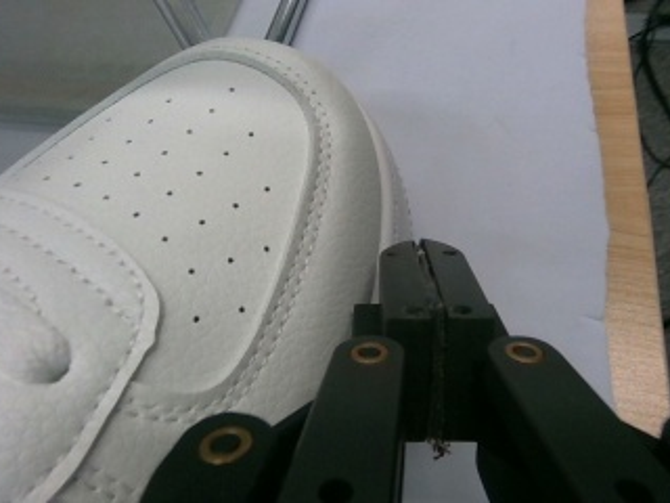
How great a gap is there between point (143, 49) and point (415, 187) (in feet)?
0.464

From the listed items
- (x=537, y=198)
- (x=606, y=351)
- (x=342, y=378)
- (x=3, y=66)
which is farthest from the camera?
(x=3, y=66)

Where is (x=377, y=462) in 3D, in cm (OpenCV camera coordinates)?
(0.5, 2.4, 5.1)

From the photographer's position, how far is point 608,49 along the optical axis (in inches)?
6.61

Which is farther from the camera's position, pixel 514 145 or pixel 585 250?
pixel 514 145

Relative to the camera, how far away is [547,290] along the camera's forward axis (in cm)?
12.8

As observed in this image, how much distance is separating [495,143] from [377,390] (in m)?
0.118

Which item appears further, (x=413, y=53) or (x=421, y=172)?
(x=413, y=53)

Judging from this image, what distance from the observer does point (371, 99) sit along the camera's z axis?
17.2 centimetres

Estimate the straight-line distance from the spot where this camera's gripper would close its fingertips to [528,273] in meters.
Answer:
0.043

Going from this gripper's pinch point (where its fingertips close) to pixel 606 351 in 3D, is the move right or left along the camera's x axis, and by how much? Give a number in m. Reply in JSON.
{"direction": "right", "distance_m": 0.054}

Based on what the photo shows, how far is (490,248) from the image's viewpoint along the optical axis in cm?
13.7

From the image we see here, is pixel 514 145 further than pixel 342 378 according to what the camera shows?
Yes

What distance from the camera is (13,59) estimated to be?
223 mm

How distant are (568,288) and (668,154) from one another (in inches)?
36.86

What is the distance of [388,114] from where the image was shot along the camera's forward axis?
168 millimetres

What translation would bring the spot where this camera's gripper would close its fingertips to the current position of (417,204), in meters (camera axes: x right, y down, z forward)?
(0.008, -0.022, 0.038)

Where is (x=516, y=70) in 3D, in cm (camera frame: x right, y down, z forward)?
(6.8, -6.8, 16.5)

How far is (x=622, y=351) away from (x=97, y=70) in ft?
0.754

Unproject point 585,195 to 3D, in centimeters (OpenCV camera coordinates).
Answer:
(8.0, -1.8, 13.8)

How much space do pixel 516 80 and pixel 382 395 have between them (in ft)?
0.474

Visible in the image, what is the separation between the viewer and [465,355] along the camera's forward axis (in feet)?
0.248

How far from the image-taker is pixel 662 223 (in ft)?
2.546

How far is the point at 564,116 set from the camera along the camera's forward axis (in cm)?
15.1

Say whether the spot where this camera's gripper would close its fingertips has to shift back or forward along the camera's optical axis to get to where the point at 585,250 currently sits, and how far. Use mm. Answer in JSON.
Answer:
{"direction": "forward", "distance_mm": 20}

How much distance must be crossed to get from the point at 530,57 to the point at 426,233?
0.084 metres

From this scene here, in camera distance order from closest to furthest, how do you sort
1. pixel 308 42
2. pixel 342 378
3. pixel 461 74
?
1. pixel 342 378
2. pixel 461 74
3. pixel 308 42
